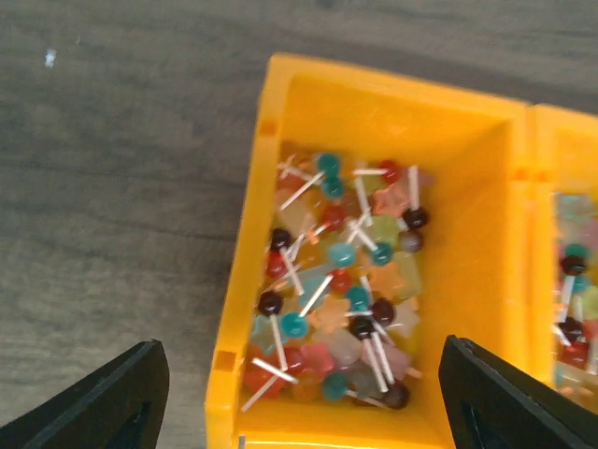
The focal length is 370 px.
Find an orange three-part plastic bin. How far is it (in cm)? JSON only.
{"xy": [497, 156], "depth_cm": 16.7}
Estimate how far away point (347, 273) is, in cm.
20.8
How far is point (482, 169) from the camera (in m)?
0.18
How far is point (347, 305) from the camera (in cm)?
20.4
